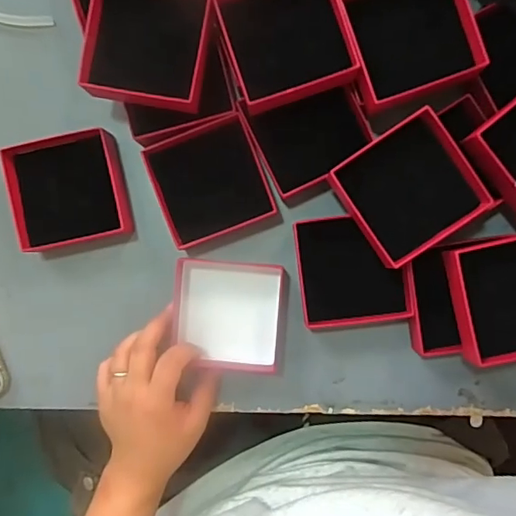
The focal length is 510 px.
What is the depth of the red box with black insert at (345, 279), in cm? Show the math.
Edge pixels: (344, 216), (358, 326)
Actual size ≈ 9.1 cm
Size in the image = √((358 − 344)² + (326 − 216)²) = 111 px
Depth = focal length × actual size ÷ size in the image = 510 × 9.1 ÷ 111 = 41.8 cm
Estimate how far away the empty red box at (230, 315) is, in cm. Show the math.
Edge pixels: (230, 262), (230, 369)
Actual size ≈ 9.2 cm
Size in the image = 369 − 262 = 107 px
Depth = focal length × actual size ÷ size in the image = 510 × 9.2 ÷ 107 = 43.9 cm
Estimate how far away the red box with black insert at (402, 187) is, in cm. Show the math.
Edge pixels: (357, 225), (463, 153)
Actual size ≈ 9.6 cm
Size in the image = √((463 − 357)² + (225 − 153)²) = 128 px
Depth = focal length × actual size ÷ size in the image = 510 × 9.6 ÷ 128 = 38.2 cm
